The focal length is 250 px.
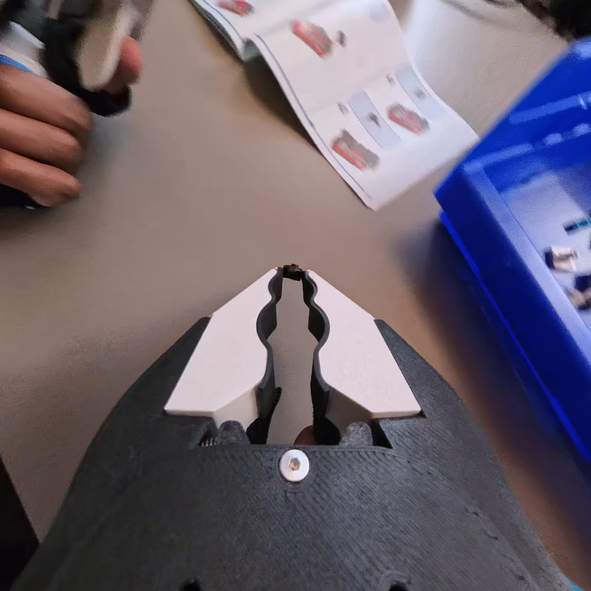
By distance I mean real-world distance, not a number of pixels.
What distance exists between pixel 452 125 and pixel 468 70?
0.237 feet

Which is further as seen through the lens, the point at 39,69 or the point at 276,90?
the point at 276,90

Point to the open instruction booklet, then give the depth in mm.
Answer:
(351, 95), 213 mm

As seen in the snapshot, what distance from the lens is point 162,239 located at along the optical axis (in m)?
0.181

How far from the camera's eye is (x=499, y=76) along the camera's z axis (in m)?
0.237

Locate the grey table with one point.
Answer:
(192, 224)

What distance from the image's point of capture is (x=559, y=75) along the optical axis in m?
0.106

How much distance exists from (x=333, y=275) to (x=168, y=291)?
11.8 cm

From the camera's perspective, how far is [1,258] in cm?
17.1

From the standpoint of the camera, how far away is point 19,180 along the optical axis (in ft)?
0.437

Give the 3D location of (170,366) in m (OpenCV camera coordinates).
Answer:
(-0.038, 0.022, 0.075)

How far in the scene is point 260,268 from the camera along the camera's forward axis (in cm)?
18.1

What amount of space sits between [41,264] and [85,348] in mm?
70

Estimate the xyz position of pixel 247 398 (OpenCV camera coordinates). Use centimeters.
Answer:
(-1.3, 2.8, 6.8)

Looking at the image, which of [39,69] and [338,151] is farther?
[338,151]

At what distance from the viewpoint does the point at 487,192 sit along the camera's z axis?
0.467ft

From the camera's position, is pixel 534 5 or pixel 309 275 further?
pixel 534 5

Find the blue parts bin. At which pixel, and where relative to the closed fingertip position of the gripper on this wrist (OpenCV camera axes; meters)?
(528, 240), offset (0.130, -0.016, -0.016)

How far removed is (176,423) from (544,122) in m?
0.217

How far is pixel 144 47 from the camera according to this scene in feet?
0.724
